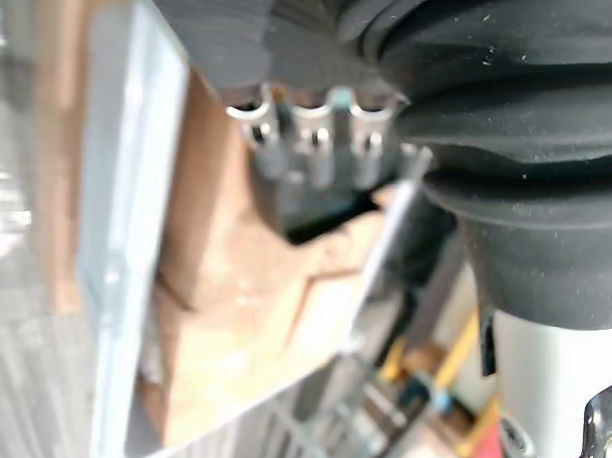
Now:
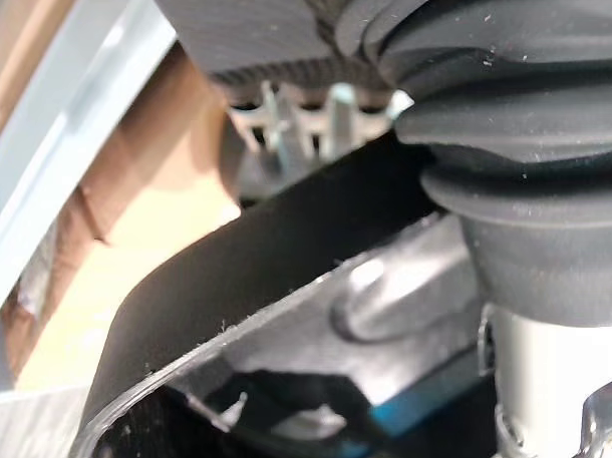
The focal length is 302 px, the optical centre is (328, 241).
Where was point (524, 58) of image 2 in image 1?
on the gripper
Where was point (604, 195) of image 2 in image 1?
on the gripper
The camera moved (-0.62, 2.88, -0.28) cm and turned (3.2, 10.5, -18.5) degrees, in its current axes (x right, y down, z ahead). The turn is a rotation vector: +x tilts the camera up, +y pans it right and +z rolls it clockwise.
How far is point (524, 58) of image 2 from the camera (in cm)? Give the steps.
In image 1: it moves with the camera, so can't triangulate
Estimated depth ≈ 5.1 cm
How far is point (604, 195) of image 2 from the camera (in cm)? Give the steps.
In image 1: it moves with the camera, so can't triangulate
Estimated depth ≈ 5.4 cm
